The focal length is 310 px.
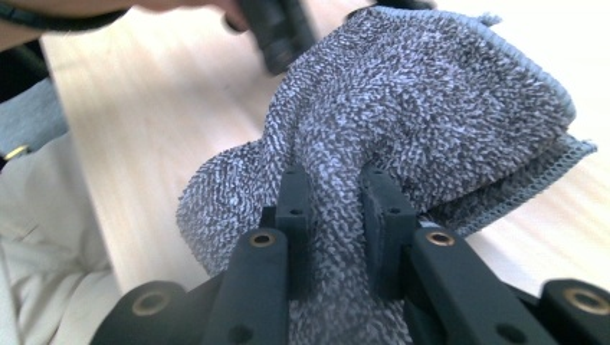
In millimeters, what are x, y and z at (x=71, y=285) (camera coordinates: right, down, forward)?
(-250, 122, 332)

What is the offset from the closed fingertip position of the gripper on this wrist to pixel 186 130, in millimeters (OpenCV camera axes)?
(-115, -44, 168)

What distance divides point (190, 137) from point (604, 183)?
0.29m

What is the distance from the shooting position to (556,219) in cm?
17.9

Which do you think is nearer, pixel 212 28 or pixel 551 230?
pixel 551 230

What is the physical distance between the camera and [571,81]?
0.22m

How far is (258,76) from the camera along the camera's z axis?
11.43 inches

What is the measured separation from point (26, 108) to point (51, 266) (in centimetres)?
162.3

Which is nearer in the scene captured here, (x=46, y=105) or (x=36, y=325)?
(x=36, y=325)

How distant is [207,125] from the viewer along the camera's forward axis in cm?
27.6

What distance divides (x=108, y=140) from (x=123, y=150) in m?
0.03

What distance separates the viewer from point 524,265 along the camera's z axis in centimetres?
17.1

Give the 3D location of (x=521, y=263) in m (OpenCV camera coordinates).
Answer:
(0.120, 0.051, 0.172)

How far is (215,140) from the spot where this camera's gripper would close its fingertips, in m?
0.18

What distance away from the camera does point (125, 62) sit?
35.0 cm

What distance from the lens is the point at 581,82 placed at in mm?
214

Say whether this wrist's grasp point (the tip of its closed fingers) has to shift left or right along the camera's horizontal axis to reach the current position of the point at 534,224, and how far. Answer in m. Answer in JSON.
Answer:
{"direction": "right", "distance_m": 0.125}

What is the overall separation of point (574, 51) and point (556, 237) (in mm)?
147

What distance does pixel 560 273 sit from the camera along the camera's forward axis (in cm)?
16.6

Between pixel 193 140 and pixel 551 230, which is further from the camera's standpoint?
pixel 193 140

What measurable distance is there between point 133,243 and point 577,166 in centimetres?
30.7

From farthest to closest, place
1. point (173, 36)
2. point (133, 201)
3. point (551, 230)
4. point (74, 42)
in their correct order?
point (74, 42), point (173, 36), point (133, 201), point (551, 230)

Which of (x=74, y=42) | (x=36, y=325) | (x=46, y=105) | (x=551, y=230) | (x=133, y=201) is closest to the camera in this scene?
(x=551, y=230)

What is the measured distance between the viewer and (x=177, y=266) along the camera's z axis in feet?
0.72

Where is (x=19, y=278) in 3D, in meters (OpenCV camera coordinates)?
(-0.277, 0.103, 0.302)

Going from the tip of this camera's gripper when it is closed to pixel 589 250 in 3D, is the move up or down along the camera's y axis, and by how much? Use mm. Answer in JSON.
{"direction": "down", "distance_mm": 36}

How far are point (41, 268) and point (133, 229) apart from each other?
169 mm
